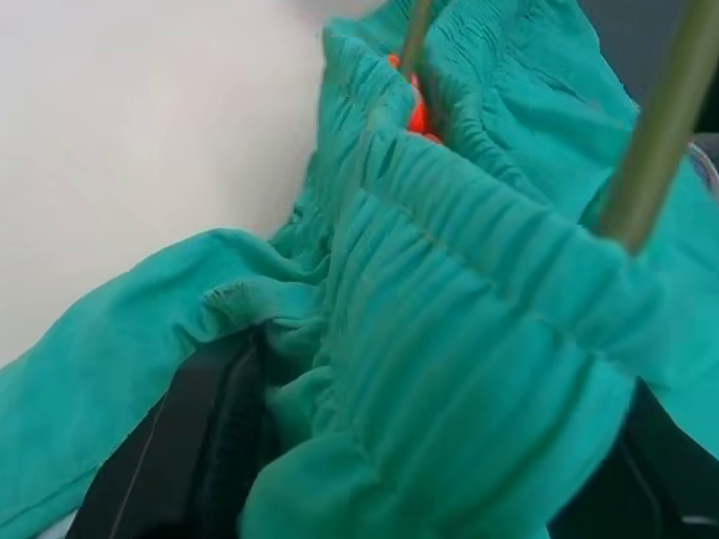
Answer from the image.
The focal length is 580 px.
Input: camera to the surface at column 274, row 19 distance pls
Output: 23.3 centimeters
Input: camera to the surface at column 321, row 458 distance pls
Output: 6.4 centimeters
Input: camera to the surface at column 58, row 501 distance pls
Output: 8.3 centimeters
